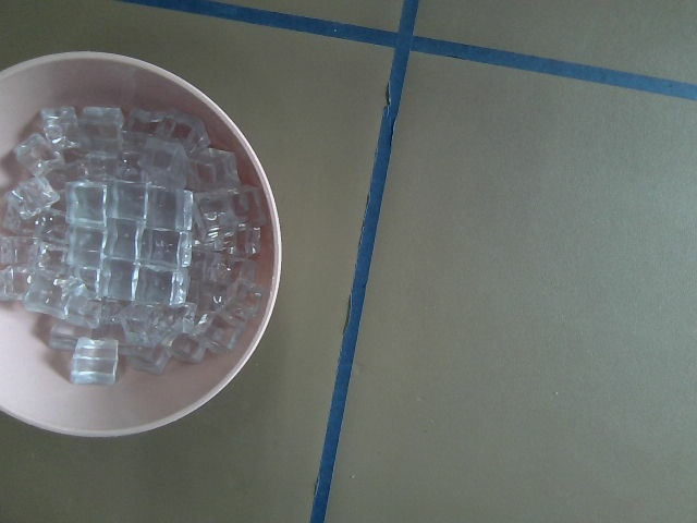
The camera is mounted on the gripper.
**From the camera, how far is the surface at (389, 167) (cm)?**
34.9

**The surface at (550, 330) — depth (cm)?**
35.6

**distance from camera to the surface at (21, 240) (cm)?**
31.3

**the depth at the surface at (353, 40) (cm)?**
34.4

